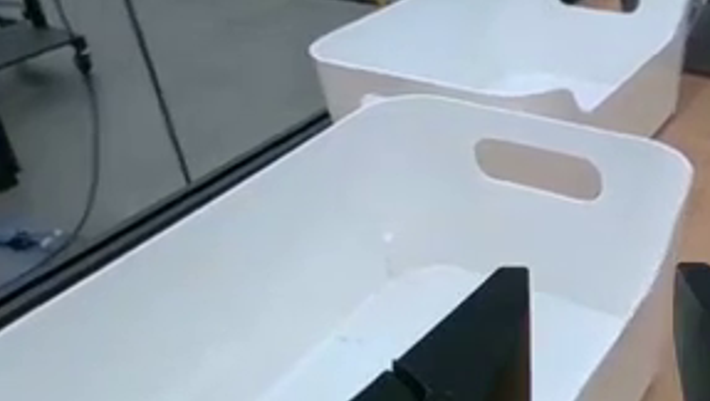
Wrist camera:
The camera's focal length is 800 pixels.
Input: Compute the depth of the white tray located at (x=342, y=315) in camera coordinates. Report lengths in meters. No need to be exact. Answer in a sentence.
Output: The white tray located at (x=342, y=315) lies at roughly 0.3 m from the camera.
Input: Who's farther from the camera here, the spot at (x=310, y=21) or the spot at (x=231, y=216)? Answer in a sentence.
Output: Measured from the camera, the farther of the spot at (x=310, y=21) and the spot at (x=231, y=216) is the spot at (x=310, y=21).
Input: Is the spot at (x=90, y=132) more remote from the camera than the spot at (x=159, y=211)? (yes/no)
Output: Yes
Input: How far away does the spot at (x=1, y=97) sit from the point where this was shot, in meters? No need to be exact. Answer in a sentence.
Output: From where the picture was taken, the spot at (x=1, y=97) is about 3.1 m away.
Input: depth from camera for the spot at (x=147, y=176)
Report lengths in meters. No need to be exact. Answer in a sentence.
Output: The camera is separated from the spot at (x=147, y=176) by 2.4 m.
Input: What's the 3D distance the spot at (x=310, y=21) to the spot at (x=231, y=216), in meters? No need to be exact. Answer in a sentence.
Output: The real-world distance between the spot at (x=310, y=21) and the spot at (x=231, y=216) is approximately 3.2 m.
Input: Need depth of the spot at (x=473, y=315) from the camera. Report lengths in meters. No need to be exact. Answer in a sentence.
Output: The distance between the lens and the spot at (x=473, y=315) is 0.1 m.
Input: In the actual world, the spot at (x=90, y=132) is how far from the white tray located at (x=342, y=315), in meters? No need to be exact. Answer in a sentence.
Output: As the crow flies, the spot at (x=90, y=132) to the white tray located at (x=342, y=315) is 2.5 m.
